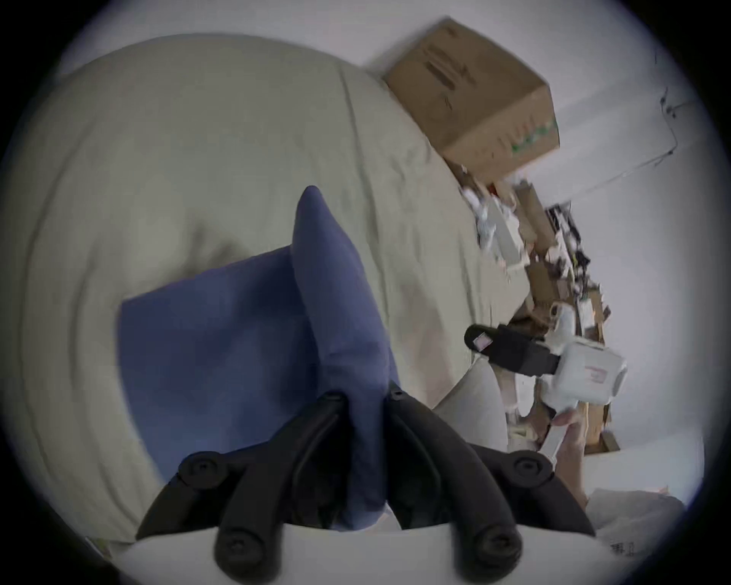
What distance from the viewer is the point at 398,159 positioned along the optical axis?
420 millimetres

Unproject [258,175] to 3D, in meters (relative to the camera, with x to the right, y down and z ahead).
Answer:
(-0.129, -0.142, 0.214)

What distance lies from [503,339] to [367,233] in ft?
0.73

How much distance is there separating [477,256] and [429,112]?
1.944 feet

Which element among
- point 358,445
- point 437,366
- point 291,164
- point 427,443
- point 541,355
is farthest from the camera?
point 437,366

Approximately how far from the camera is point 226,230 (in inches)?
7.02

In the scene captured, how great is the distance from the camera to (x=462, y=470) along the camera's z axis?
0.140ft

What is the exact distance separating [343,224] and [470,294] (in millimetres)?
297

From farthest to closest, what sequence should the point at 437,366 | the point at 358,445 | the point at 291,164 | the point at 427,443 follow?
the point at 437,366 → the point at 291,164 → the point at 358,445 → the point at 427,443

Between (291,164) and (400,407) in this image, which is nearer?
(400,407)

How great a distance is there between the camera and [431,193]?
45.3cm

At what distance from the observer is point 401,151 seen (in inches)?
17.44

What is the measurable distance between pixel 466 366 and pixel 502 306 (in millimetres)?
277

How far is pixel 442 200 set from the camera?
475 millimetres

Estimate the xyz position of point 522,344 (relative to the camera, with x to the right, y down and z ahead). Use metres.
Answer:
(0.178, 0.057, 0.201)

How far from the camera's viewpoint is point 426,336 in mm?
298

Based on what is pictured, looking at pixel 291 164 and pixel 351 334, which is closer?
pixel 351 334

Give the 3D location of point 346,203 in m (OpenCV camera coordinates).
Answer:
(-0.026, -0.123, 0.281)

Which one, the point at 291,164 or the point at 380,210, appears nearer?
the point at 291,164

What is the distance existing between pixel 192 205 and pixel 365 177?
261 millimetres

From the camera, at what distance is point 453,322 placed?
347mm

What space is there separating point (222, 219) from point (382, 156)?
13.27 inches

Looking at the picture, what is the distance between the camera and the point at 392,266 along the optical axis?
0.970 feet
